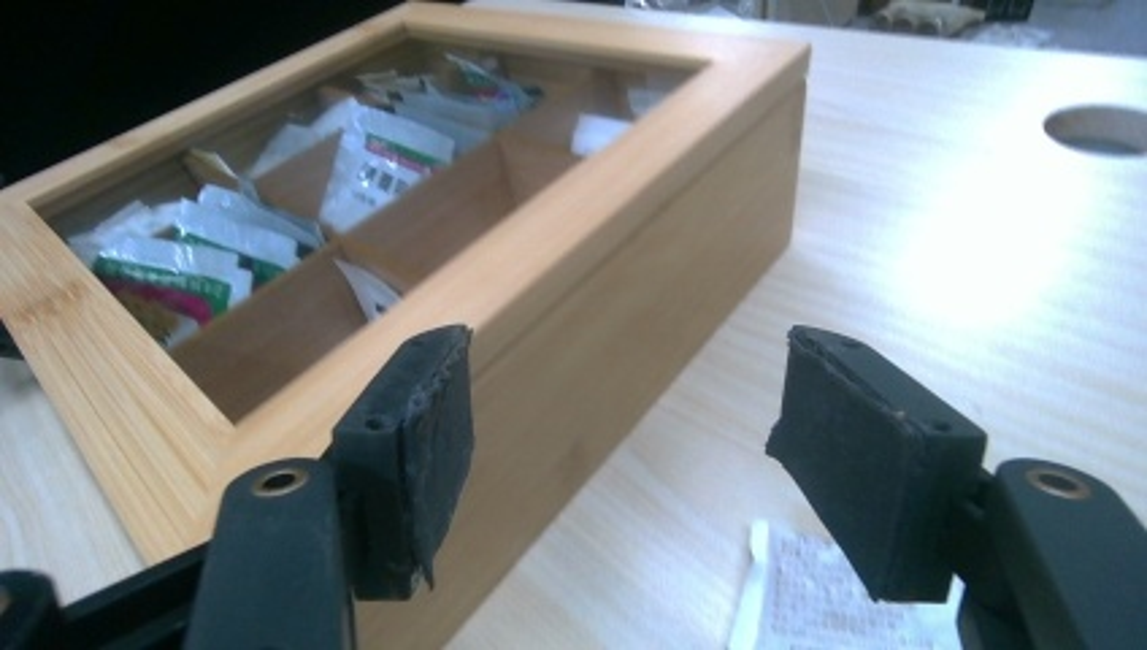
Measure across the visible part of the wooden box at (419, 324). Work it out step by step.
True size ~ 23.3 cm
Opposite edges: (96, 475), (800, 147)
Size in pixels = sqrt((800 - 96)**2 + (475 - 147)**2) = 777 px
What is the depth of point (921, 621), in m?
0.141
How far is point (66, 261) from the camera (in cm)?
18.0
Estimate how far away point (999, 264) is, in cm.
23.1
